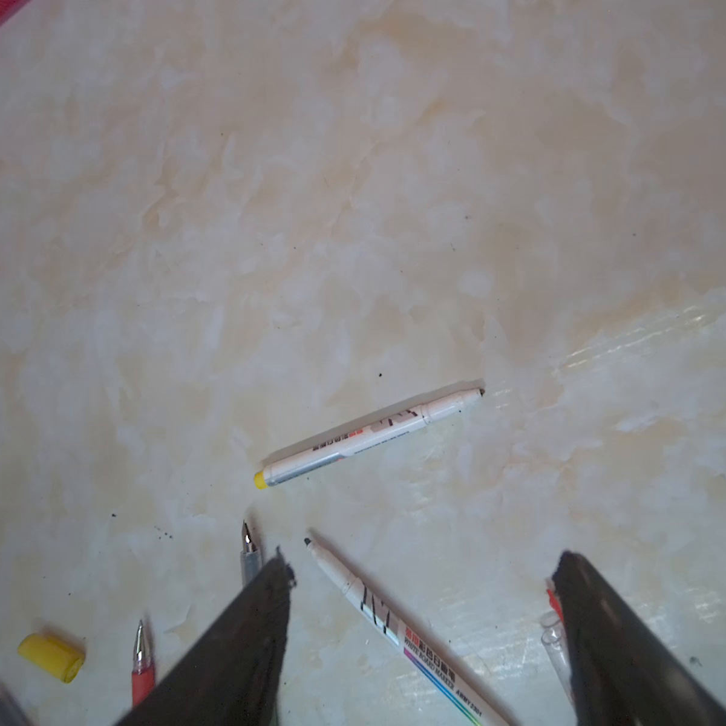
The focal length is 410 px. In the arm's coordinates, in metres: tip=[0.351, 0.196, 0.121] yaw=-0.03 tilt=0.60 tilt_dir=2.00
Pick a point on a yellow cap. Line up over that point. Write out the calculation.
Yellow cap: pixel (57, 656)
Going straight down, the gripper lands at: (483, 470)
Error right in the image ≈ -0.260 m
Error up in the image ≈ -0.117 m
Image right, in the arm's axes = (cos(yaw), sin(yaw)) = (cos(-0.03), sin(-0.03)) = (1.000, -0.030)
Image up, in the arm's axes = (-sin(yaw), cos(yaw)) = (0.030, 1.000)
Move = error right × image right + error up × image up = -0.260 × (1.000, -0.030) + (-0.117) × (0.030, 1.000) = (-0.264, -0.109) m
Goal = tip + move = (0.351, 0.196) + (-0.264, -0.109) = (0.087, 0.087) m
Length of the move = √((-0.264)² + (-0.109)²) = 0.286 m
Lined up before moving (within 0.02 m)? 0.286 ≥ 0.02, so no
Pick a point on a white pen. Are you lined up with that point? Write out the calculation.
White pen: pixel (412, 419)
Going straight down, the gripper lands at: (483, 470)
Error right in the image ≈ -0.035 m
Error up in the image ≈ 0.022 m
Image right, in the arm's axes = (cos(yaw), sin(yaw)) = (cos(-0.03), sin(-0.03)) = (1.000, -0.030)
Image up, in the arm's axes = (-sin(yaw), cos(yaw)) = (0.030, 1.000)
Move = error right × image right + error up × image up = -0.035 × (1.000, -0.030) + 0.022 × (0.030, 1.000) = (-0.034, 0.023) m
Goal = tip + move = (0.351, 0.196) + (-0.034, 0.023) = (0.317, 0.219) m
Length of the move = √((-0.034)² + 0.023²) = 0.041 m
Lined up (within 0.02 m)? 0.041 ≥ 0.02, so no
